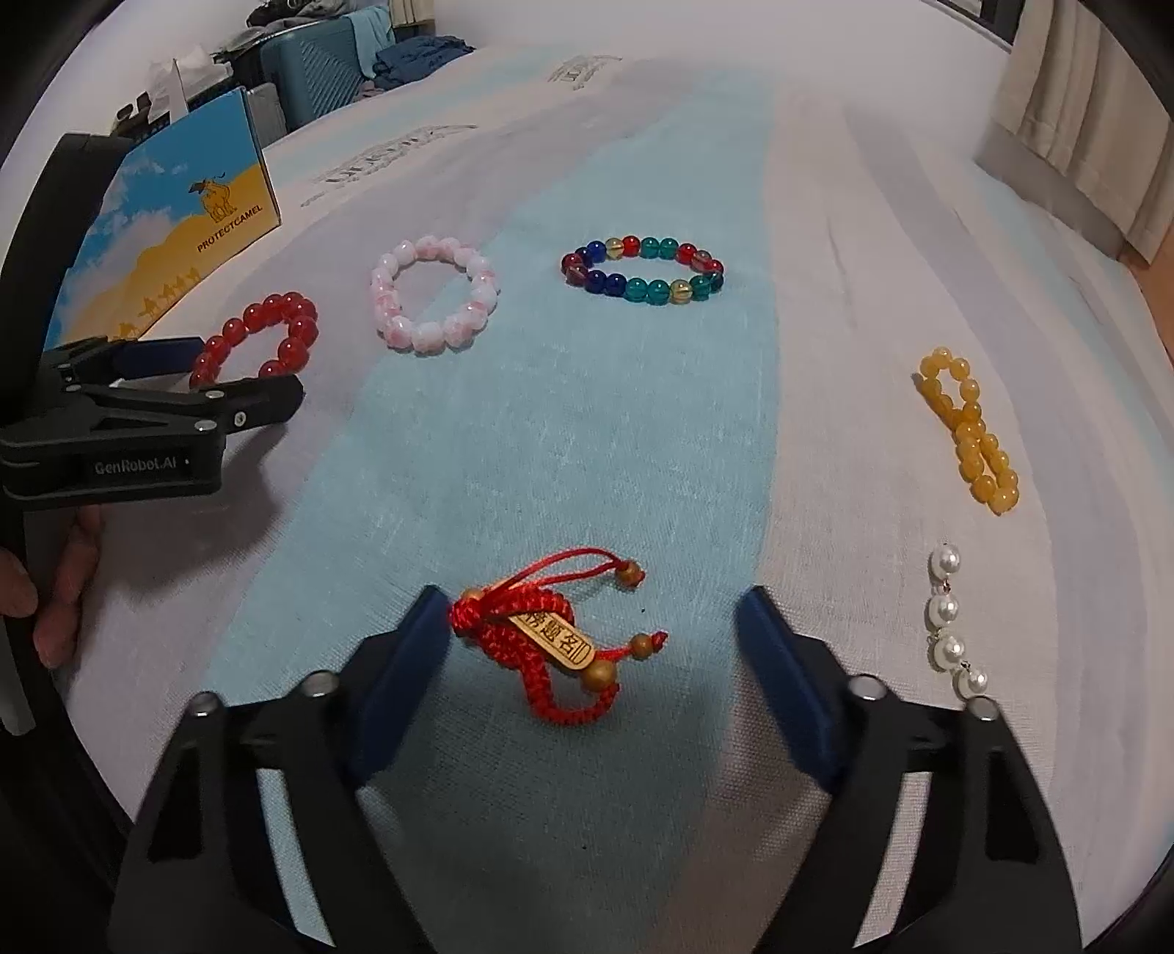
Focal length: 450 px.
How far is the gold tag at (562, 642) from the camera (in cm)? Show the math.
True span ≈ 1.9 cm
Edges: (524, 613), (590, 663)
Span in the image = √((590 - 524)² + (663 - 613)²) = 83 px
Depth = focal length · true span / span in the image = 450 · 1.9 / 83 = 10.3 cm
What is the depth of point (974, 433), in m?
0.147
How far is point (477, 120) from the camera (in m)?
0.413
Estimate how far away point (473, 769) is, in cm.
9.0
